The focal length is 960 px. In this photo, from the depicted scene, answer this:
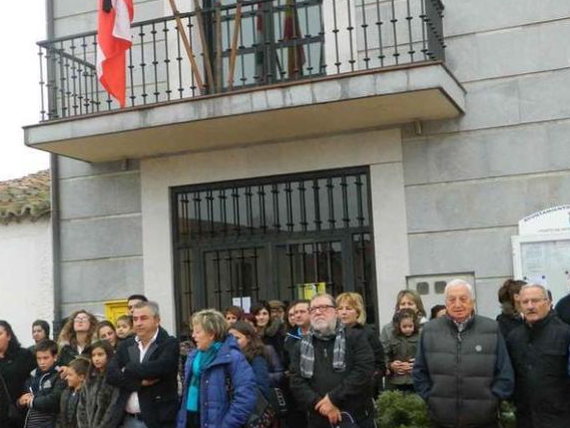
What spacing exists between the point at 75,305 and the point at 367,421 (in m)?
6.19

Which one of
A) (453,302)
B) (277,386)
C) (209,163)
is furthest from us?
(209,163)

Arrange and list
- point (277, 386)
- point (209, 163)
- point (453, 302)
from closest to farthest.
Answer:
point (453, 302) → point (277, 386) → point (209, 163)

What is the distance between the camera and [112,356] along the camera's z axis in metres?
7.70

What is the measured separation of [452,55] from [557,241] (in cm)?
232

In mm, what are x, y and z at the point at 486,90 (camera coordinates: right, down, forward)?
(2174, -1333, 10532)

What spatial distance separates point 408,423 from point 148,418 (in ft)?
6.71

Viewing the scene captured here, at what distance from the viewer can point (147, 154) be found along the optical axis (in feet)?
39.0

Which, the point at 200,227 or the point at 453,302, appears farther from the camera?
the point at 200,227

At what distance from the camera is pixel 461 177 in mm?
10570

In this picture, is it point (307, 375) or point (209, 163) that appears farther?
point (209, 163)

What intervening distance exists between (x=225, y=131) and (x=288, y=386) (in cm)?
380

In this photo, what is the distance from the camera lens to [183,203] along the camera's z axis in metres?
12.0

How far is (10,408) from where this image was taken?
8422 mm

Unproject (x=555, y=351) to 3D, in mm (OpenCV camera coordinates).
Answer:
(1792, 911, 6476)

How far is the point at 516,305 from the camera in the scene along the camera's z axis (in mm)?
7366

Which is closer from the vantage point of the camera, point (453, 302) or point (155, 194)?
point (453, 302)

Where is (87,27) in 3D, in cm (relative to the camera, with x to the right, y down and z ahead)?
(-255, -241, 1234)

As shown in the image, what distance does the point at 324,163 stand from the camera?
11.1m

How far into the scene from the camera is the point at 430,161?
10.7m

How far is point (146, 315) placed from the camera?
24.7ft

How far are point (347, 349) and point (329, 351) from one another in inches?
5.4

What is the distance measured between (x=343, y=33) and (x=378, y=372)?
480 centimetres
